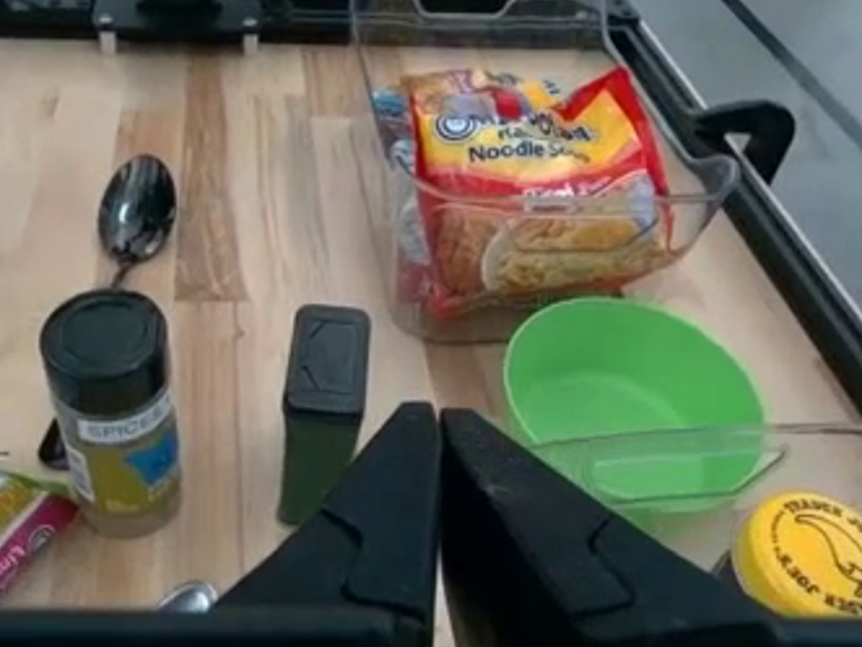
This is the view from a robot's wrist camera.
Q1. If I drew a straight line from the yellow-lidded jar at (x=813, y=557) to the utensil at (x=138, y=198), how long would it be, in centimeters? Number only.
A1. 37.3

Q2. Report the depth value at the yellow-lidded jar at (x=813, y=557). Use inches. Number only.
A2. 9.8

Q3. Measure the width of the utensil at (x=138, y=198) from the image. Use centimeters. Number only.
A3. 4.0

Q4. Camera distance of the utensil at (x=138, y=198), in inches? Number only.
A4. 18.9

